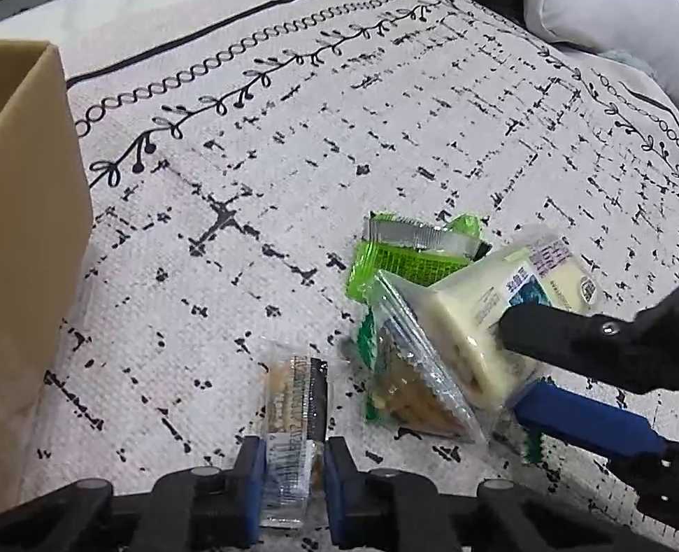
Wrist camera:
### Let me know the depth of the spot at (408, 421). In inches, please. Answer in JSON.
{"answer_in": 6.7}

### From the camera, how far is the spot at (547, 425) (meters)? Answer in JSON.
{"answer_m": 0.163}

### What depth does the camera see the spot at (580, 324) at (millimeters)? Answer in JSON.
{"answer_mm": 138}

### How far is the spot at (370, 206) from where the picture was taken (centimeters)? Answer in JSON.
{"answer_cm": 23.9}

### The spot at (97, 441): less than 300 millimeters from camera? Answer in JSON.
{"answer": true}

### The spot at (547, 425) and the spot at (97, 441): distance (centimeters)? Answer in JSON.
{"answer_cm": 14.9}

